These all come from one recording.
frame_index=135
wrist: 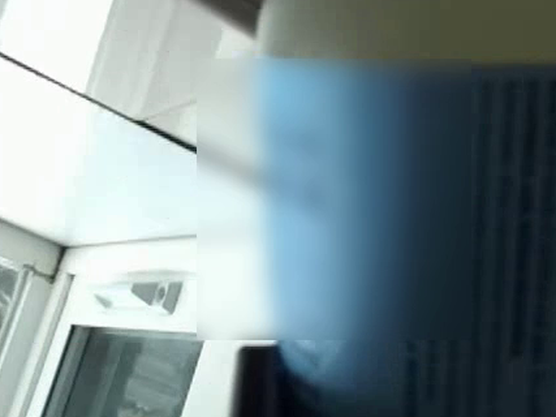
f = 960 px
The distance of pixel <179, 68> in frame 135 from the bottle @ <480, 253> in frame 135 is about 21 cm.
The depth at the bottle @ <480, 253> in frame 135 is 12 cm.
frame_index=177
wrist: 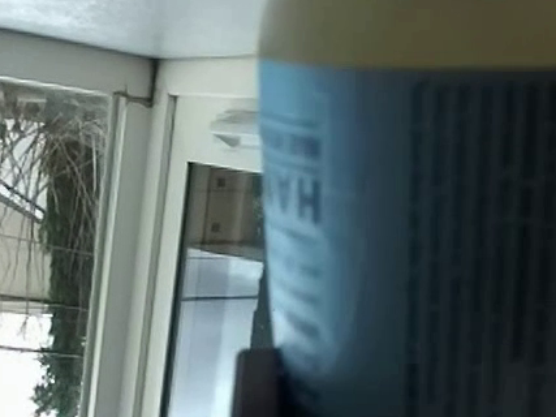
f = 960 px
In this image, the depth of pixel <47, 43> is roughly 53 cm.
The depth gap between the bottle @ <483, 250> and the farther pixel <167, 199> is 43 cm.
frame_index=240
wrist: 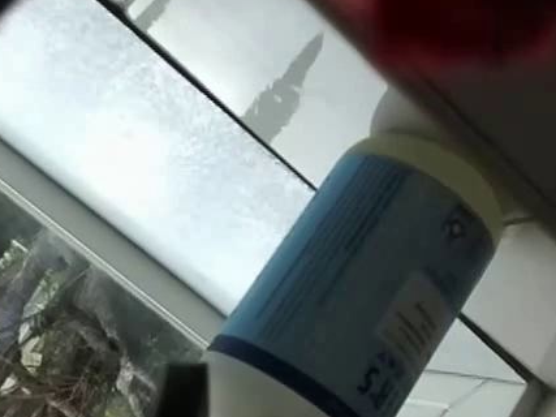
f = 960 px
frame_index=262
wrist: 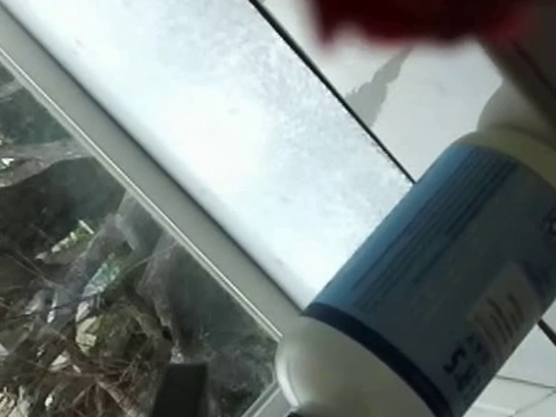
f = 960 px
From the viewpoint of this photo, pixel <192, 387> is 14 cm away.
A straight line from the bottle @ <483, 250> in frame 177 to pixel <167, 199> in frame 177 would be 44 cm long.
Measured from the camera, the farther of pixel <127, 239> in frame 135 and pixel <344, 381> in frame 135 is pixel <127, 239> in frame 135.
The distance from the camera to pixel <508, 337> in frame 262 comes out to 32 cm.
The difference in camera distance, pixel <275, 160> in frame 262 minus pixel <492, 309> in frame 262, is 22 cm.
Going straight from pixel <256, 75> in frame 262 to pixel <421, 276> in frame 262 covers 19 cm.
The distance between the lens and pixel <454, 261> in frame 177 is 12 cm.
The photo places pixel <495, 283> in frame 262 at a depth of 32 cm.
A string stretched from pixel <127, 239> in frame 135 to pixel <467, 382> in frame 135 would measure 49 cm.
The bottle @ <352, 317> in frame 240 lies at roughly 30 cm from the camera.
